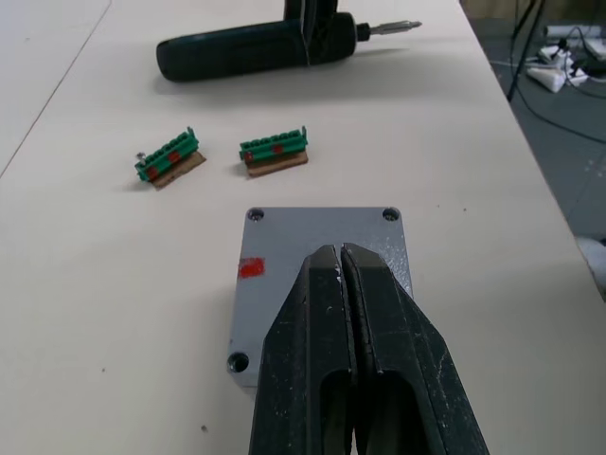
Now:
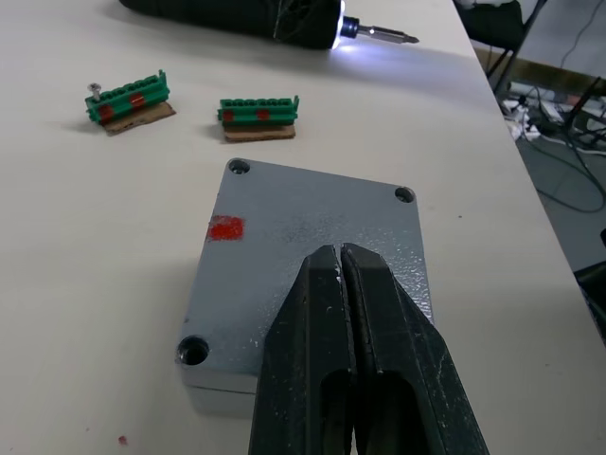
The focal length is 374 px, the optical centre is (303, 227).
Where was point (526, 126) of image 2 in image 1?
[571, 71]
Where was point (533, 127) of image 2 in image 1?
[579, 71]
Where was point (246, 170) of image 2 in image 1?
[262, 215]
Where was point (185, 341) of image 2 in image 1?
[232, 356]
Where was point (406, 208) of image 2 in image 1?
[392, 225]
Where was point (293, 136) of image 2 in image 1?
[306, 160]
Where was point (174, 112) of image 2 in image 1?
[205, 159]
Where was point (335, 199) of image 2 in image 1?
[334, 229]
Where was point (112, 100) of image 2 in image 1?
[155, 162]
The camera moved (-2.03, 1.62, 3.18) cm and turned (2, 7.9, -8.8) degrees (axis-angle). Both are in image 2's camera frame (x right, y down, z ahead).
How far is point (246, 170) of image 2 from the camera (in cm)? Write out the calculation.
In image 1: (262, 215)
Lens distortion: small
With the camera's turn undone = (262, 215) rotated by (-2, -7.9, 8.8) degrees = (210, 218)
Disparity in y = 218 - 170 = 48 px
Pixels from centre = 218 - 227 = -9 px
Depth = (focal length * move down - pixels from centre * move ahead) / disparity = (374 * 1.62 - (-9) * 3.18) / 48 = (605.88 - (-28.62)) / 48 = 634.5 / 48 = 13.2 cm
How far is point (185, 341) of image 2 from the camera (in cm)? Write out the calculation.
In image 1: (232, 356)
Lens distortion: small
With the camera's turn undone = (232, 356) rotated by (-2, -7.9, 8.8) degrees = (154, 359)
Disparity in x = 154 - 185 = -31 px
Pixels from centre = 154 - 303 = -149 px
Depth = (focal length * move right - pixels from centre * move ahead) / disparity = (374 * (-2.03) - (-149) * 3.18) / (-31) = (-759.22 - (-473.82)) / (-31) = -285.4 / (-31) = 9.2 cm
